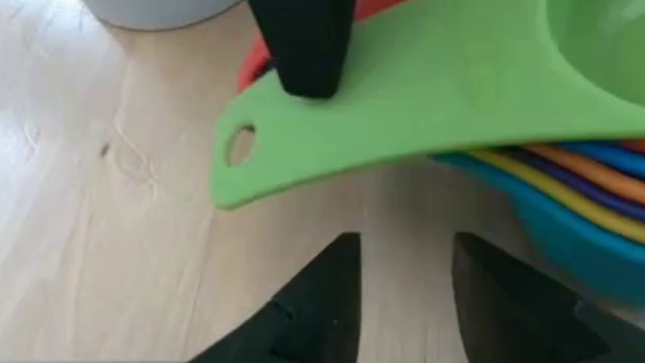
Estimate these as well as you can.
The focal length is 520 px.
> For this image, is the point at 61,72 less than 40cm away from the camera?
yes
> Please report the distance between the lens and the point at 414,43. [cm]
9.6
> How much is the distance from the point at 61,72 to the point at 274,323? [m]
0.177
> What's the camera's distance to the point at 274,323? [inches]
2.6
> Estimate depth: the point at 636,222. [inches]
3.2
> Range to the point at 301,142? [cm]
10.4
